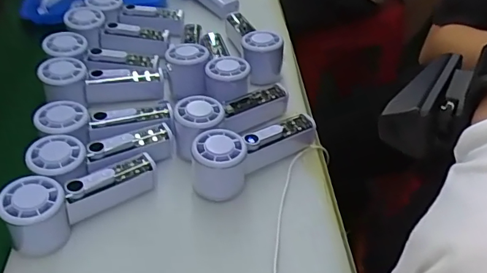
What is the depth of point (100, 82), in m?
0.587
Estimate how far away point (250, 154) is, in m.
0.500
